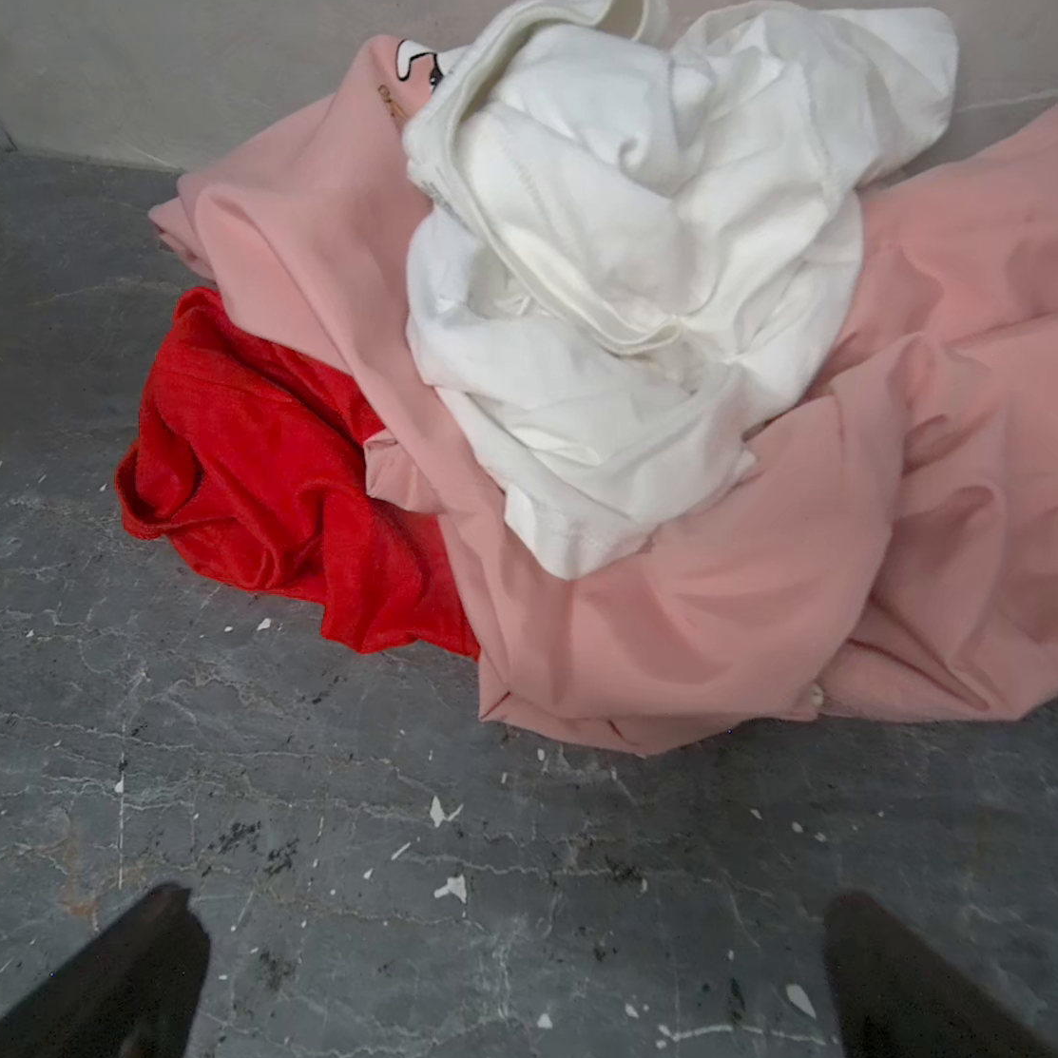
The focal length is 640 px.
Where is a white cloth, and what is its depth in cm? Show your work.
Pixel: (625, 307)
Edge pixels: (410, 120), (835, 340)
Size in the image = √((835 - 410)² + (340 - 120)²) = 479 px
True size ≈ 16.8 cm
Depth = focal length × true size / size in the image = 640 × 16.8 / 479 = 22.4 cm
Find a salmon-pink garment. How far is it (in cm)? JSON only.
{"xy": [971, 454], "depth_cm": 19.3}
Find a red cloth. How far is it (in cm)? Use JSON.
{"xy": [271, 486], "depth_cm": 26.4}
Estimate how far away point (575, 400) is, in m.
0.203
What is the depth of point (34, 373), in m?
0.384
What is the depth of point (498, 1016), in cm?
19.6
